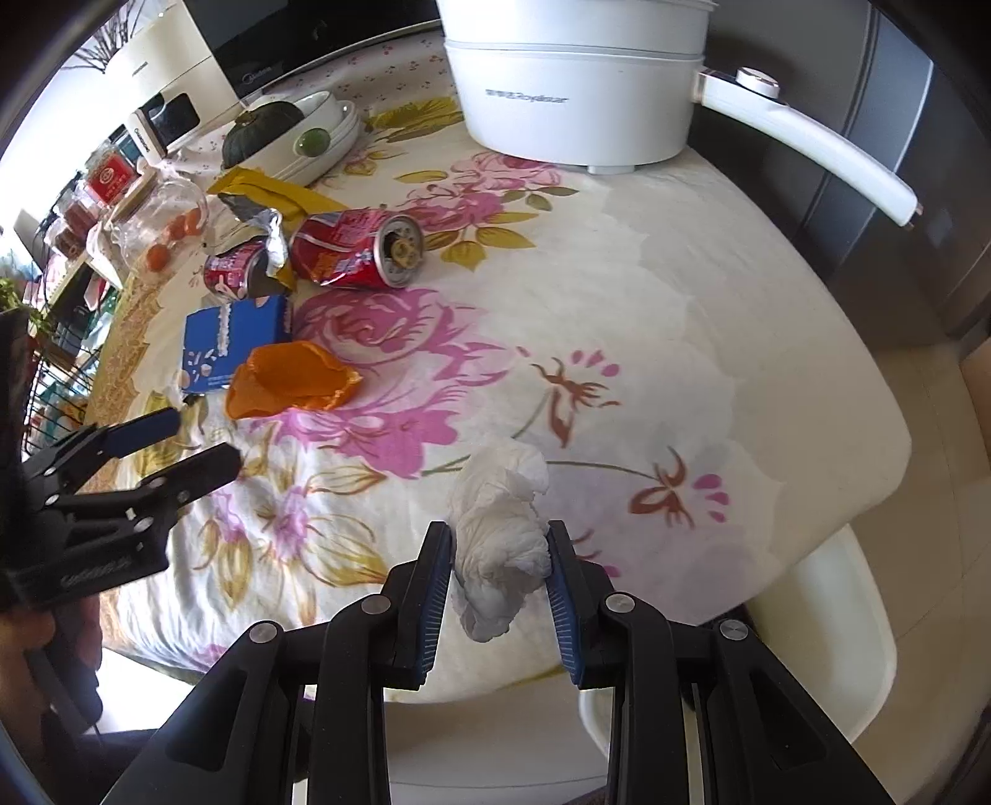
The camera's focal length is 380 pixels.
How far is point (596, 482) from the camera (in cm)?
16.9
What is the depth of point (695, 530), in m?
0.154
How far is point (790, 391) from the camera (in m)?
0.169
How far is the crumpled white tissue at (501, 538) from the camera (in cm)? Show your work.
Real size ≈ 2.8 cm
Edges: (454, 540), (545, 538)
Size in the image = sqrt((545 - 454)^2 + (540 - 538)^2) = 91 px
Depth = focal length * real size / size in the image = 380 * 2.8 / 91 = 11.7 cm
